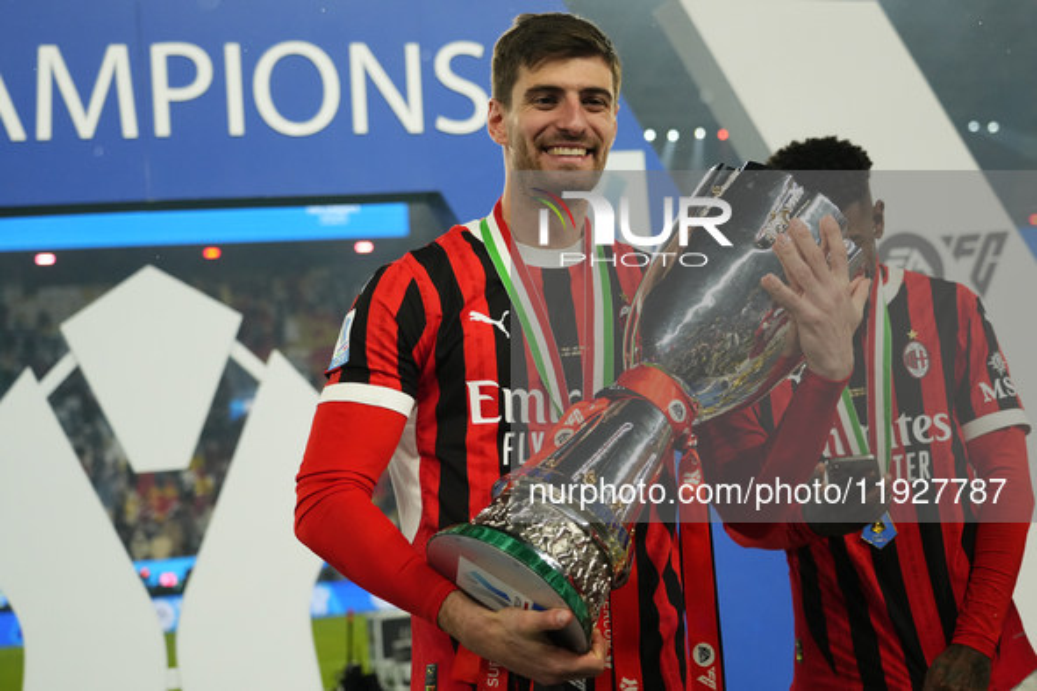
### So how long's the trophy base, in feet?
My estimate is 0.7 feet.

